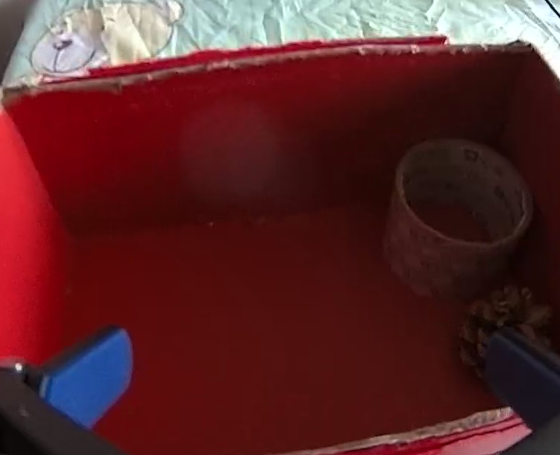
Can you tell if the surface at (53, 133) is more than 7 inches away from the camera?

yes

How much distance separates the camera from the surface at (345, 366)? [inches]

12

Work out whether the surface at (70, 36) or the surface at (188, 428) is the more distant one.

surface at (70, 36)

